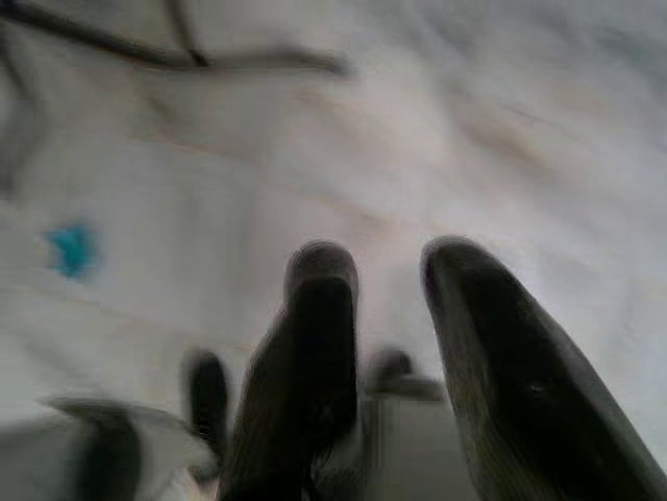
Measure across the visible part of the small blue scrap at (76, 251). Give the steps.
Physical span ≈ 7.2 cm
Edge pixels: (54, 255), (96, 248)
Span in the image = √((96 − 54)² + (255 − 248)²) = 43 px
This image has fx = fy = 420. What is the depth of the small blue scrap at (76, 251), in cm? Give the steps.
Depth = focal length × physical span ÷ span in the image = 420 × 7.2 ÷ 43 = 70.3 cm
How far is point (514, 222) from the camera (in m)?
0.606
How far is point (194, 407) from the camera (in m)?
0.625
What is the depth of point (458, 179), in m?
0.617
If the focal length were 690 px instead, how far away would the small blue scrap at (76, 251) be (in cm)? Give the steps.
Depth = focal length × physical span ÷ span in the image = 690 × 7.2 ÷ 43 = 115.5 cm
